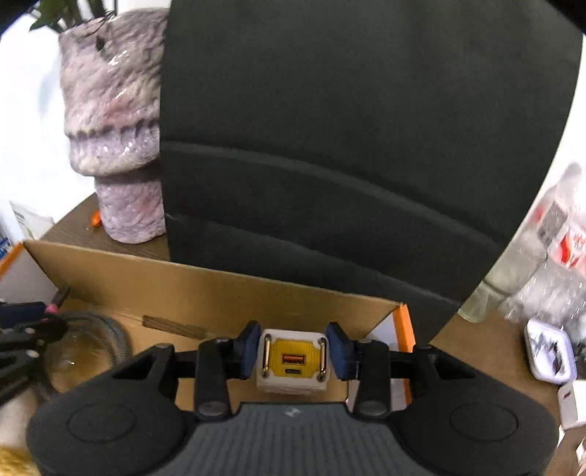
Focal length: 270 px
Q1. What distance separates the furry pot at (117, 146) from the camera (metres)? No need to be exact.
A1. It's about 0.18 metres away.

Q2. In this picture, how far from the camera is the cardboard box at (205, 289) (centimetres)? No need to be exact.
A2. Approximately 17 centimetres.

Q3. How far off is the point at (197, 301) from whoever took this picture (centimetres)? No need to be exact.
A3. Roughly 18 centimetres.

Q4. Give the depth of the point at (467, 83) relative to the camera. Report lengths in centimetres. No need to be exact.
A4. I'd estimate 10 centimetres.

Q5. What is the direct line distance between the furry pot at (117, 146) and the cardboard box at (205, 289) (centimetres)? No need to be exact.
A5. Looks like 15 centimetres.

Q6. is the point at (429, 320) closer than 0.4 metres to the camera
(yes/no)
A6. Yes

